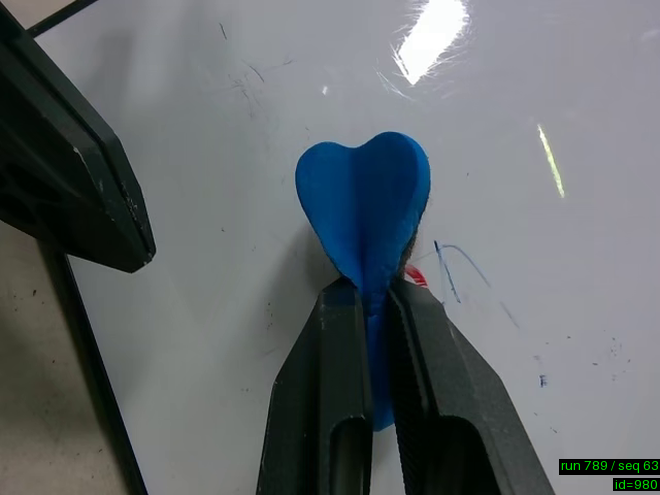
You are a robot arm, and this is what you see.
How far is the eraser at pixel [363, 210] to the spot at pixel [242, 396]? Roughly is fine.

0.06 m

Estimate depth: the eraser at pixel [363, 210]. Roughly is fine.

0.10 m

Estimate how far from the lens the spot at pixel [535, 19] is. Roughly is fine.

0.14 m

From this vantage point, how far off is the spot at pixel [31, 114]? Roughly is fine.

0.08 m

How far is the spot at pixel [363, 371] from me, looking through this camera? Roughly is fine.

0.07 m

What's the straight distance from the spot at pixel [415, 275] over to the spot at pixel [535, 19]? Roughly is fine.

0.10 m

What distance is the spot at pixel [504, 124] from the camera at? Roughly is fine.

0.13 m

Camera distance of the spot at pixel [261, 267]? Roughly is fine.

0.13 m

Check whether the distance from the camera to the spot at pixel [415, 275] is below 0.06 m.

no

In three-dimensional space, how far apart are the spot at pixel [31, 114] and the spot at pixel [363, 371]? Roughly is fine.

0.08 m

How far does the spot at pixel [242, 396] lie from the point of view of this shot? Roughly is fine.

0.12 m

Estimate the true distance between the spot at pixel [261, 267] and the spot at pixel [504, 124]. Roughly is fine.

0.09 m

